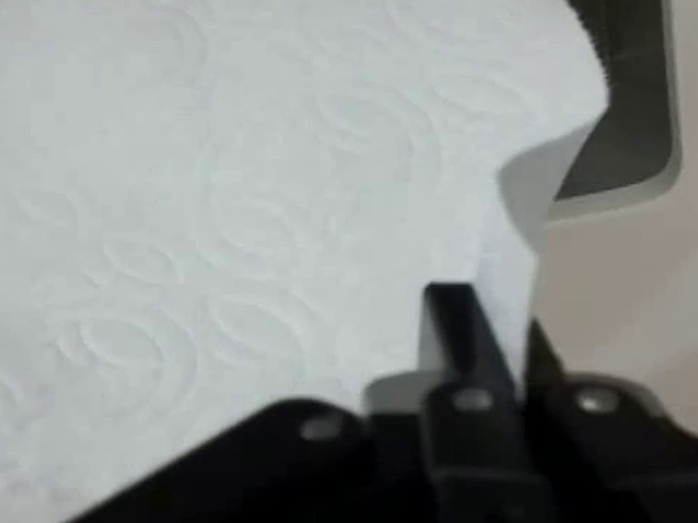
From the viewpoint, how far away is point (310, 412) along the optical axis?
121 millimetres

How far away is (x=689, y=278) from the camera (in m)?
0.529

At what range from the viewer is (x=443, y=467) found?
10.8 centimetres

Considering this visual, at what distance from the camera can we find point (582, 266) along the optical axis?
20.64 inches

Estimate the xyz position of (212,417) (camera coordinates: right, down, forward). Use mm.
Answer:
(-22, 25, 169)

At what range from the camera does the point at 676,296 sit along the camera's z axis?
0.535 m

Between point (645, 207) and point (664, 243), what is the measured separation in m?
0.023

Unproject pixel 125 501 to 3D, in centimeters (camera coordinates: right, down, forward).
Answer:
(-2.2, 2.4, 10.5)

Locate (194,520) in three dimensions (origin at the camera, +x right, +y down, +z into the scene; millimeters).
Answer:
(-15, 25, 103)

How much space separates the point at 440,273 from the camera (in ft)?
0.594

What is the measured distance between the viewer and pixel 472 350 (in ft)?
0.472

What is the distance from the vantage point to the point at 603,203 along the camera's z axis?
20.00 inches

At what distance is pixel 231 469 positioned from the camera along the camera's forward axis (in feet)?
0.365
